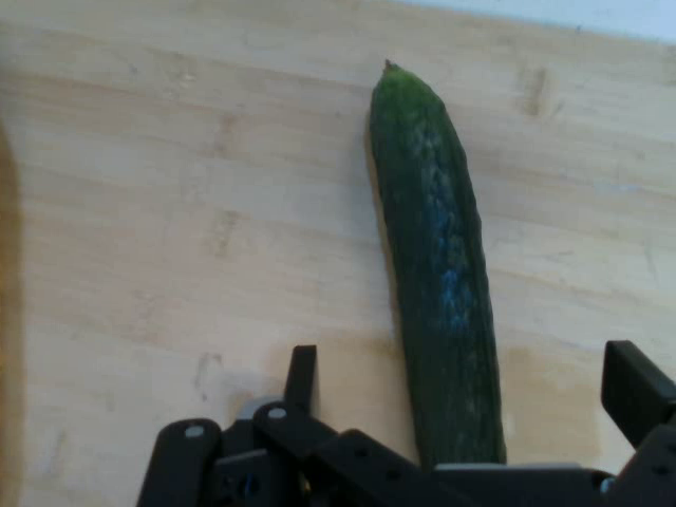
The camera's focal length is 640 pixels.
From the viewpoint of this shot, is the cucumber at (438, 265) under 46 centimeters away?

yes

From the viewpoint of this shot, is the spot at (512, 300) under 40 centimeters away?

yes

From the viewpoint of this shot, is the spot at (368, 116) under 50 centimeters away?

yes

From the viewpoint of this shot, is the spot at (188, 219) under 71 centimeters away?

yes

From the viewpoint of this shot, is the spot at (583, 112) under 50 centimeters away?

yes

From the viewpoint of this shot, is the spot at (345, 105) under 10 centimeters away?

no

